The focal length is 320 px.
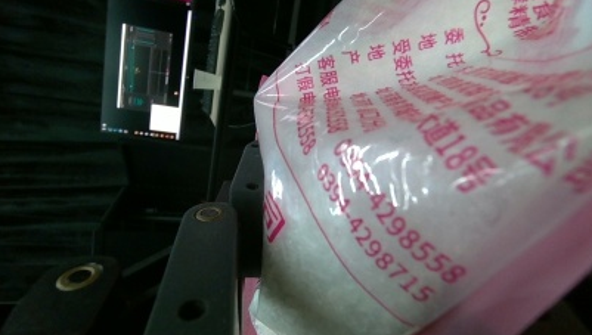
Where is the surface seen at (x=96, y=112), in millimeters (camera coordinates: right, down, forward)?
(-1438, -394, 2311)

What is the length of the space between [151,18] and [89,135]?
3.338 feet

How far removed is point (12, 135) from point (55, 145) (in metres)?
0.259

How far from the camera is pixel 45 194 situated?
2362mm

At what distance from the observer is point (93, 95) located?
228.1cm

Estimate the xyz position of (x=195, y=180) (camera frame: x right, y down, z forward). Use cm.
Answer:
(-74.9, 9.9, 240.1)

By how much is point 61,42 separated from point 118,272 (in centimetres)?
274.9

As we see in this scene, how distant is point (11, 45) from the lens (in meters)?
2.110

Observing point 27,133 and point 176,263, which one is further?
point 27,133

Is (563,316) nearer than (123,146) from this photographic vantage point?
Yes

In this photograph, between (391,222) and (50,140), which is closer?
(391,222)

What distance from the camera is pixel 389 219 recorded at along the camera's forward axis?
0.061 metres

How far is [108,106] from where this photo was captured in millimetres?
1955

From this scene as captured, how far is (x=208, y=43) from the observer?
2.079 m

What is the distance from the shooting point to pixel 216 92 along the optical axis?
1559 mm

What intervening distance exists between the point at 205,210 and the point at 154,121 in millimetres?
2145

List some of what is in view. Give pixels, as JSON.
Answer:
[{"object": "bag", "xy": [431, 171]}]

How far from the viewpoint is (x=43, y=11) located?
210.2cm
